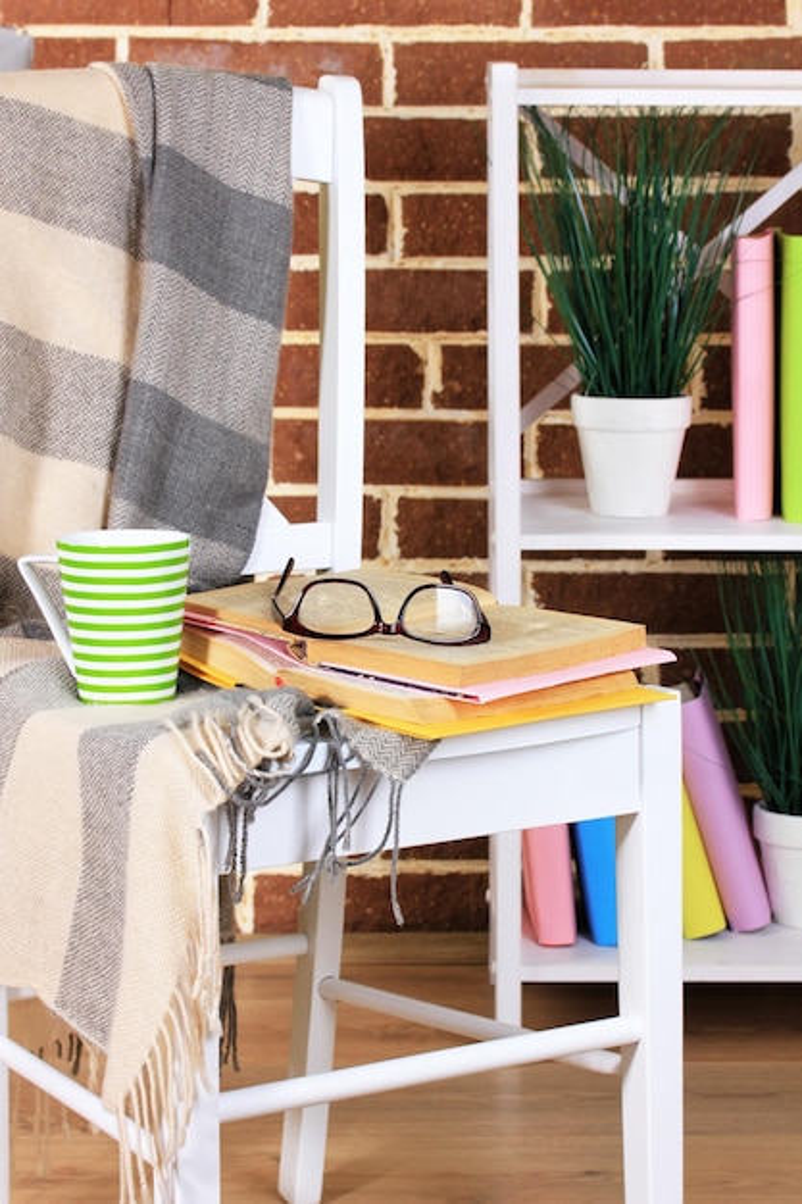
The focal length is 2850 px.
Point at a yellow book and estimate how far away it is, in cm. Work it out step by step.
Pixel: (397, 695)
Edges: (181, 664), (654, 695)
Apparent size = √((654 − 181)² + (695 − 664)²) = 474 px
Actual size ≈ 27.6 cm
Depth = focal length × actual size / apparent size = 2850 × 27.6 / 474 = 165.9 cm
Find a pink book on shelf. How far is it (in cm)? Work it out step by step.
Pixel: (754, 374)
Edges: (754, 235), (754, 516)
Apparent size = 516 − 235 = 281 px
Actual size ≈ 23.5 cm
Depth = focal length × actual size / apparent size = 2850 × 23.5 / 281 = 238.3 cm
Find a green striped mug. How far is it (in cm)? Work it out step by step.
Pixel: (118, 610)
Edges: (100, 531), (135, 701)
Apparent size = √((135 − 100)² + (701 − 531)²) = 174 px
Actual size ≈ 10.2 cm
Depth = focal length × actual size / apparent size = 2850 × 10.2 / 174 = 167.1 cm
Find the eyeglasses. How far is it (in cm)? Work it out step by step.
Pixel: (366, 618)
Edges: (274, 604), (485, 618)
Apparent size = √((485 − 274)² + (618 − 604)²) = 211 px
Actual size ≈ 12.8 cm
Depth = focal length × actual size / apparent size = 2850 × 12.8 / 211 = 172.9 cm
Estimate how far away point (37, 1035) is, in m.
2.082
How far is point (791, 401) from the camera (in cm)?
238.3
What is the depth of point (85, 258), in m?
1.952
